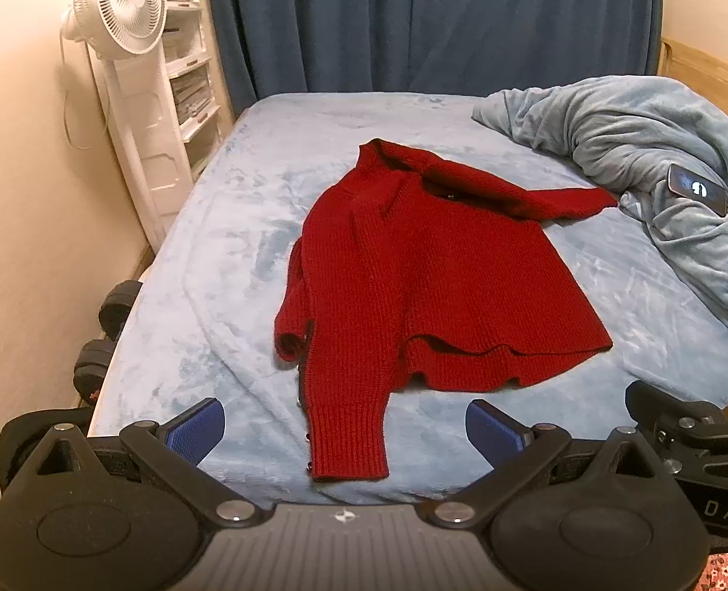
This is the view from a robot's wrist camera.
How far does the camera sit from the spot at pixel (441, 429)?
Roughly 35.6 centimetres from the viewpoint.

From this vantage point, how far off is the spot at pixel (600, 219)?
It's about 68.3 centimetres away.

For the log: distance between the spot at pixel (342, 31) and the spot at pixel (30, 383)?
About 155.4 centimetres, straight-line.

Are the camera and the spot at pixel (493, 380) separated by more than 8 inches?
yes

